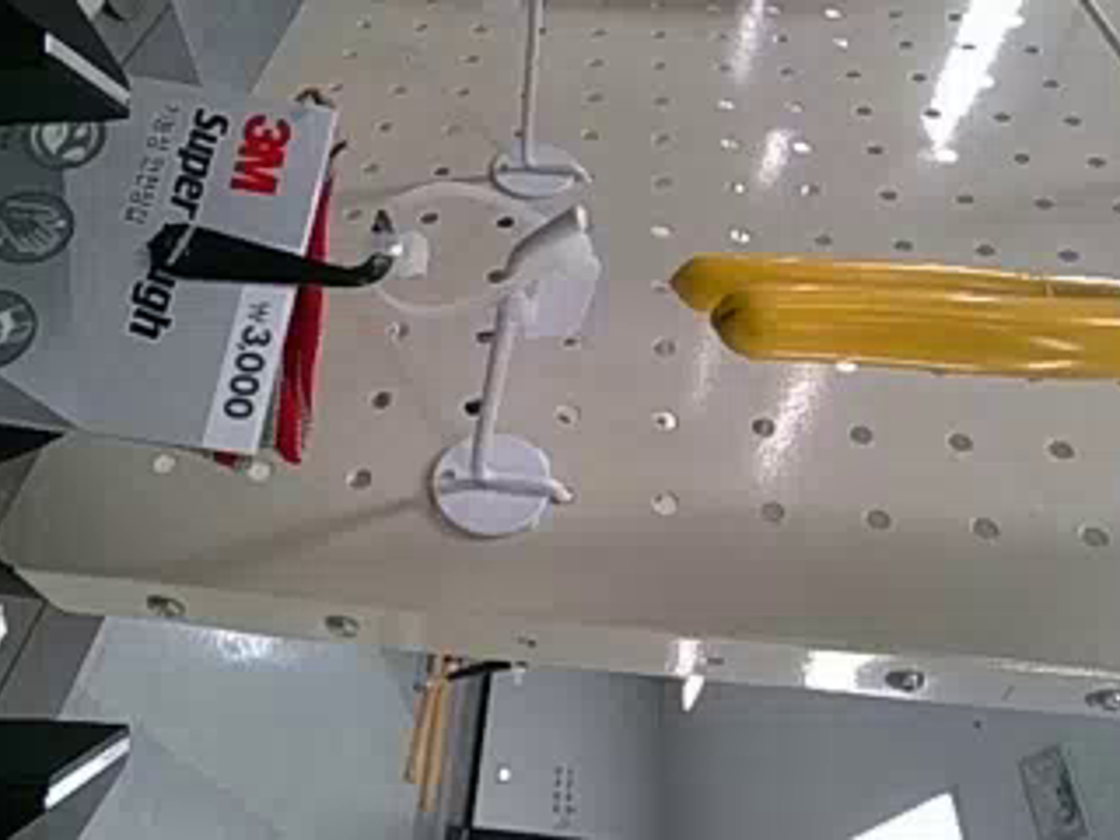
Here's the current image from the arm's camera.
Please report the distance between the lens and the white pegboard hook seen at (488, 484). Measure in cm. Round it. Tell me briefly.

Estimated at 21 cm.

